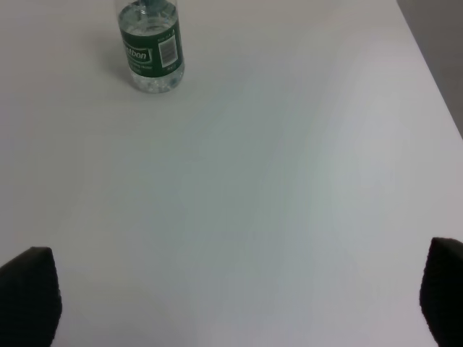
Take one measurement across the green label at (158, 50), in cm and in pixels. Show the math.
Real size ≈ 5.7 cm
Opposite edges: (126, 56), (181, 46)
Size in the image = √((181 - 126)² + (56 - 46)²) = 56 px
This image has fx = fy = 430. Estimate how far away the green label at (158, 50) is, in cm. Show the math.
Distance = focal length × real size / size in the image = 430 × 5.7 / 56 = 43.8 cm
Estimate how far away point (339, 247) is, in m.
0.372
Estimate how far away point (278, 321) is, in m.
0.334
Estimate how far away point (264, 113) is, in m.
0.465
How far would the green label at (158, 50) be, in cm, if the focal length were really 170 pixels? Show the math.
Distance = focal length × real size / size in the image = 170 × 5.7 / 56 = 17.3 cm
